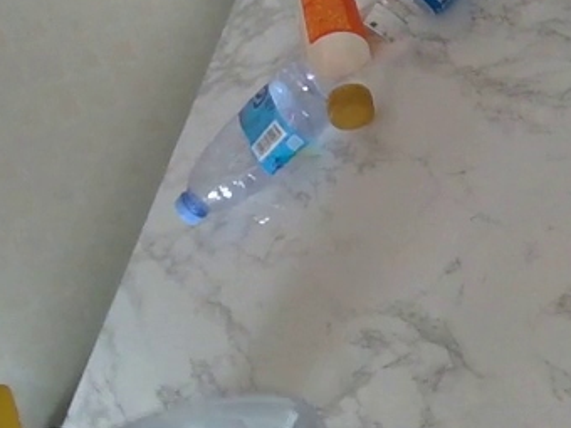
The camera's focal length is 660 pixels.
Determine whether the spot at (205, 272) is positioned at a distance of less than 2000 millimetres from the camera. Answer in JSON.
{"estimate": true}
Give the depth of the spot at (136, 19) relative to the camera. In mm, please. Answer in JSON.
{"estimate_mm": 869}
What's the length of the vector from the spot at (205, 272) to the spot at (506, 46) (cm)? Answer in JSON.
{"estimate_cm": 36}
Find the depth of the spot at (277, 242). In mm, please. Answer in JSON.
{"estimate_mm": 600}
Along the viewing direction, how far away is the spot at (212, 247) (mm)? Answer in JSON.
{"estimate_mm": 676}
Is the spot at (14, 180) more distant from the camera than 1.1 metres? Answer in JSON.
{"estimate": false}
